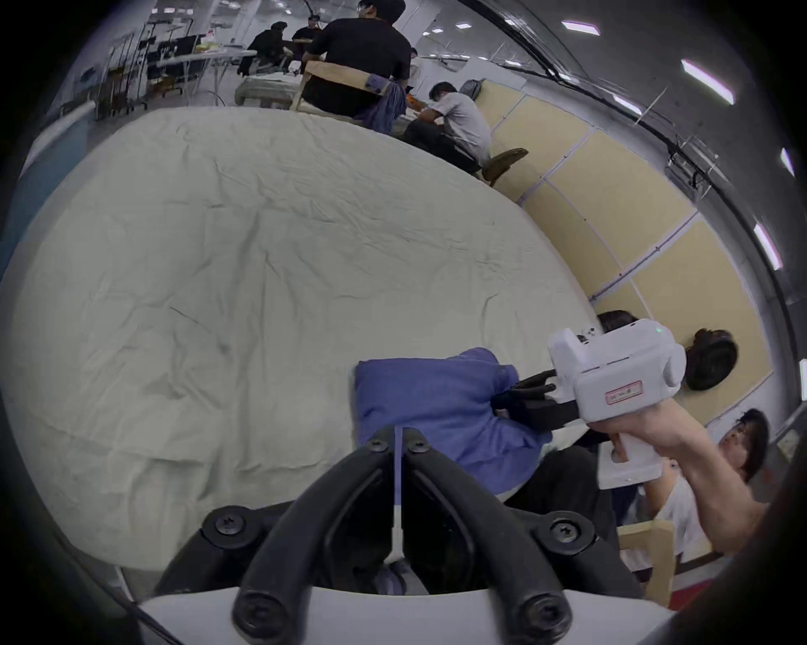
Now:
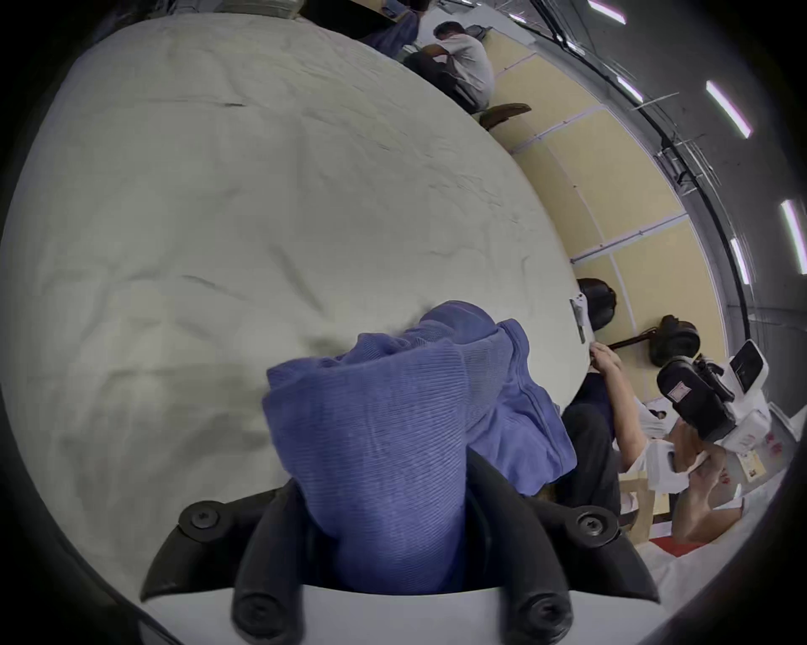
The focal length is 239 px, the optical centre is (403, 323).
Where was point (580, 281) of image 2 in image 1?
[601, 316]
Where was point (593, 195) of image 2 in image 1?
[604, 224]
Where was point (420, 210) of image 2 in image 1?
[341, 261]
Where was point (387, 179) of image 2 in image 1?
[314, 241]
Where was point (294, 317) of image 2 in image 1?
[218, 328]
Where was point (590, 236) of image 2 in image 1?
[608, 267]
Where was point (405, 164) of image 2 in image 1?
[340, 227]
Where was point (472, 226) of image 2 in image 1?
[408, 268]
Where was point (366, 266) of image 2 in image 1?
[273, 302]
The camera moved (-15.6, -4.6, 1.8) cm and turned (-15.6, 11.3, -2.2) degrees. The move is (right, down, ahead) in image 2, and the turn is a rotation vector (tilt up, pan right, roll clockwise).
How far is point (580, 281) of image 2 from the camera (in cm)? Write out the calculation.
Match in image 1: (601, 316)
Lens distortion: too large to triangulate
Estimated depth: about 108.9 cm
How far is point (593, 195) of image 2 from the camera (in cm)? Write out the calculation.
Match in image 1: (604, 224)
Lens distortion: too large to triangulate
Estimated depth: about 108.6 cm
